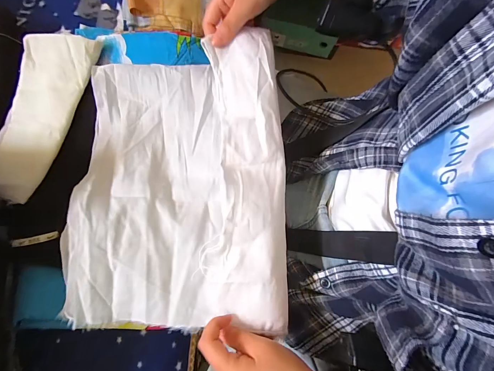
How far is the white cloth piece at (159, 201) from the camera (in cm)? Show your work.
Edges: (202, 40), (202, 326)
Physical size ≈ 35.5 cm
Size in the image = 326 - 40 = 286 px
Focal length ≈ 270 px
Depth = focal length · physical size / size in the image = 270 · 35.5 / 286 = 33.5 cm
